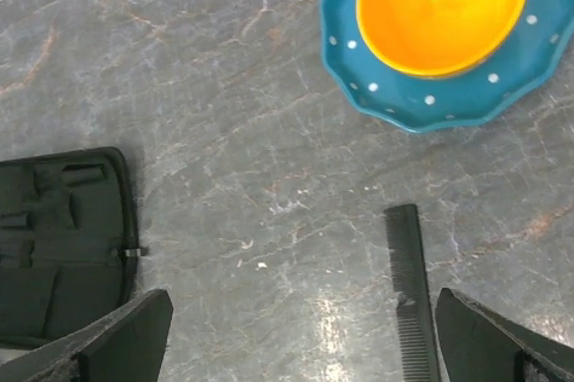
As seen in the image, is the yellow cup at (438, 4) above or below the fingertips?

above

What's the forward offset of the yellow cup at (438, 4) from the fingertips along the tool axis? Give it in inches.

about 10.6 in

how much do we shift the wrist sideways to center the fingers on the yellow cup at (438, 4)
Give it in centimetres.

9.9 cm right

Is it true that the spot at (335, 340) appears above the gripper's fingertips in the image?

no

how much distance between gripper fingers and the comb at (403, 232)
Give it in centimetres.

about 24.8 cm

